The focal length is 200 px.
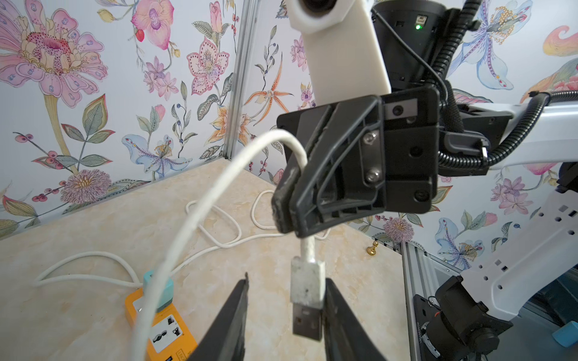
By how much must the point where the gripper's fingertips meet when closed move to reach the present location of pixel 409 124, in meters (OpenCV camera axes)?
(0.069, -0.077, 0.018)

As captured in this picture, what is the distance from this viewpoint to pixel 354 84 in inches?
4.90

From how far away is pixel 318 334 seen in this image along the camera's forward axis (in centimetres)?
8.1

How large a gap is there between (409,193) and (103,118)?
581 millimetres

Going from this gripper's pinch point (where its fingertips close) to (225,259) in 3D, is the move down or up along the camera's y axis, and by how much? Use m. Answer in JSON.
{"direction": "down", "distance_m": 0.119}

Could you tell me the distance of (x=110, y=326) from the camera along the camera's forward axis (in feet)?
0.96

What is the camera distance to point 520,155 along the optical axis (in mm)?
189

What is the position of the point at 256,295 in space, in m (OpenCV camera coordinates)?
(-0.057, 0.217, 0.391)

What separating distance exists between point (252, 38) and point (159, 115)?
1.313 ft

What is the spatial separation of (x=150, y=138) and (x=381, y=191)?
621 millimetres

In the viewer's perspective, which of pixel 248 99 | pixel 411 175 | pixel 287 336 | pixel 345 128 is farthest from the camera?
pixel 248 99

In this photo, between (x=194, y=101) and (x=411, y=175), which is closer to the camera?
(x=411, y=175)

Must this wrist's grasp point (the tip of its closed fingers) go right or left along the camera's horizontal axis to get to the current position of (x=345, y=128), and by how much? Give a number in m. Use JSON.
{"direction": "right", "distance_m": 0.028}

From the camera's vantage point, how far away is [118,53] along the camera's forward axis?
0.42m

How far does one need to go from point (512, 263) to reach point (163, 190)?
732 millimetres

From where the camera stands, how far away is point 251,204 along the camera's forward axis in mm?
621

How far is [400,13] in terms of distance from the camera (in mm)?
148

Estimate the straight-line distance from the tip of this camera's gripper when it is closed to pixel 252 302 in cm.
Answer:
33.7

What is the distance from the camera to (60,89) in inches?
14.32

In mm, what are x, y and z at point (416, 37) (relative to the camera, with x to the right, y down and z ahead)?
(97, -96, 150)

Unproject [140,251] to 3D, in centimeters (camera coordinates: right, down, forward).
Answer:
(-28.8, 14.0, 40.0)

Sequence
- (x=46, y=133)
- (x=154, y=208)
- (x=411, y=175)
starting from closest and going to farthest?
(x=411, y=175) → (x=46, y=133) → (x=154, y=208)

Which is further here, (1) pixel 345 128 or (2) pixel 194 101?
(2) pixel 194 101

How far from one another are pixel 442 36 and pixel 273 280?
0.44 m

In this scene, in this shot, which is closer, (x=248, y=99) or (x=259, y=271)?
(x=259, y=271)

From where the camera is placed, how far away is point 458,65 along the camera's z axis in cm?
50.6

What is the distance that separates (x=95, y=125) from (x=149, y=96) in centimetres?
13.1
